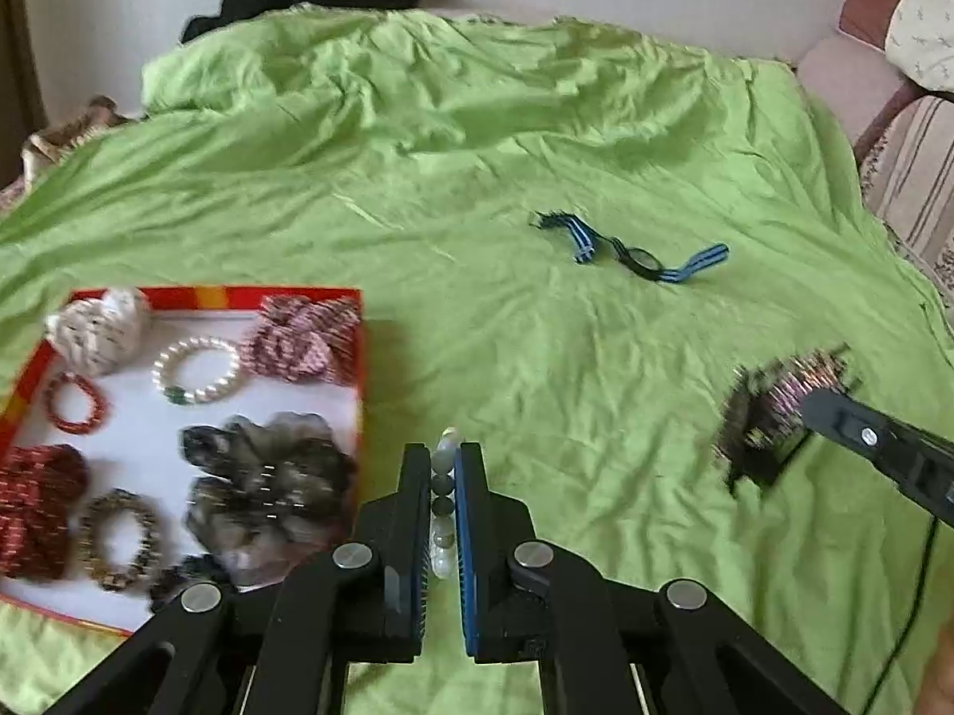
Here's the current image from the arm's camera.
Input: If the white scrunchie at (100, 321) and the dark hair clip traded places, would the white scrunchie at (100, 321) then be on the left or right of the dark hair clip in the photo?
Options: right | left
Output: right
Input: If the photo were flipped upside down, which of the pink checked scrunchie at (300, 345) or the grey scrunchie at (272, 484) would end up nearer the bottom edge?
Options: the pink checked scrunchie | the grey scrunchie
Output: the pink checked scrunchie
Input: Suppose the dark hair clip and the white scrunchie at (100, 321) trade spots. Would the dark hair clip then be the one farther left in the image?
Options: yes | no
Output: yes
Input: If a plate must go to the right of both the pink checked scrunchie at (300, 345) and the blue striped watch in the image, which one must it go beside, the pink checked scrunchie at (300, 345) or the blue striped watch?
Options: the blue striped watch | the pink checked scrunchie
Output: the blue striped watch
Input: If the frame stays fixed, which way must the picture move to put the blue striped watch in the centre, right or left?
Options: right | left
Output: left
